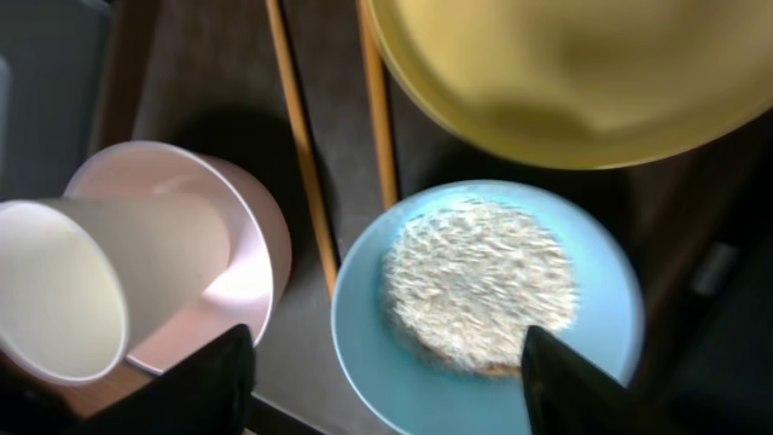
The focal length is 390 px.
To be level with the yellow plate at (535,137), the gripper must still advance 10.5cm.
To aim directly at the yellow plate, the end effector must shift, in its own camera frame, up.
The TCP must translate sideways to align with the cup, by 10.3cm left.
The side-to-side move that centers the gripper on the yellow plate is 6.9cm right.
Seen from the camera, the cup lies at a depth of 14.8cm.
